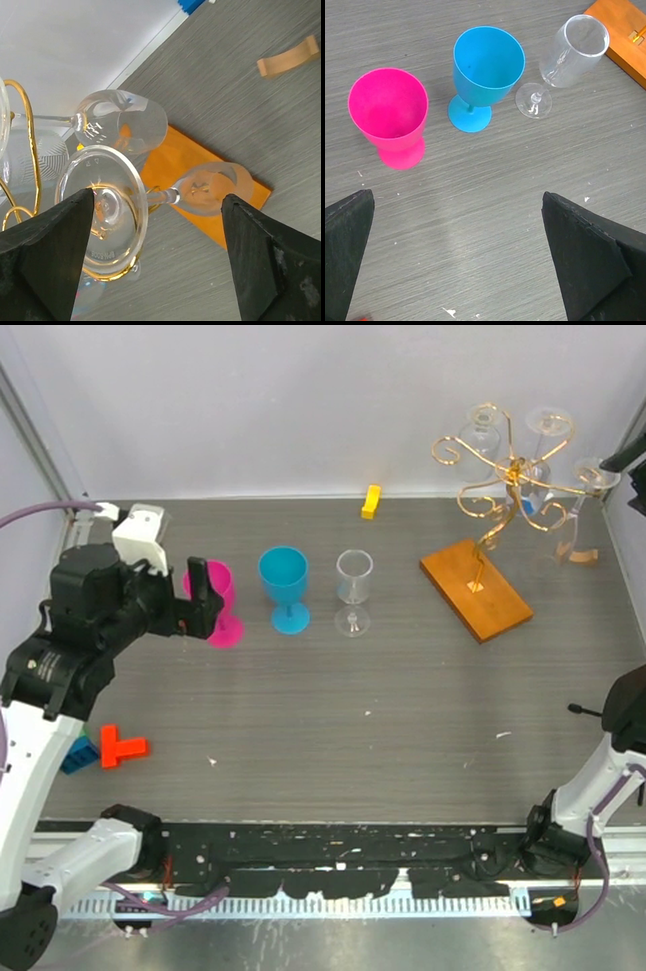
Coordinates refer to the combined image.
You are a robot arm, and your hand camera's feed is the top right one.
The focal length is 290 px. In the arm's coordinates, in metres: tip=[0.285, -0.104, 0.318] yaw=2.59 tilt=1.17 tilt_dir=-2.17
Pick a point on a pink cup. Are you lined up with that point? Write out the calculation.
Pink cup: at (389, 117)
Spot straight below the gripper: (436, 232)
Error right in the picture ≈ -0.070 m
Error up in the picture ≈ 0.147 m
Picture right, in the arm's axes = (cos(yaw), sin(yaw)) = (cos(2.59), sin(2.59)) = (-0.852, 0.524)
Picture up, in the arm's axes = (-sin(yaw), cos(yaw)) = (-0.524, -0.852)
Move = error right × picture right + error up × picture up = -0.070 × (-0.852, 0.524) + 0.147 × (-0.524, -0.852) = (-0.017, -0.162) m
Target = tip + move = (0.285, -0.104) + (-0.017, -0.162) = (0.268, -0.266) m
Distance to move = √((-0.017)² + (-0.162)²) = 0.163 m
Lined up (within 0.02 m)? 0.163 ≥ 0.02, so no
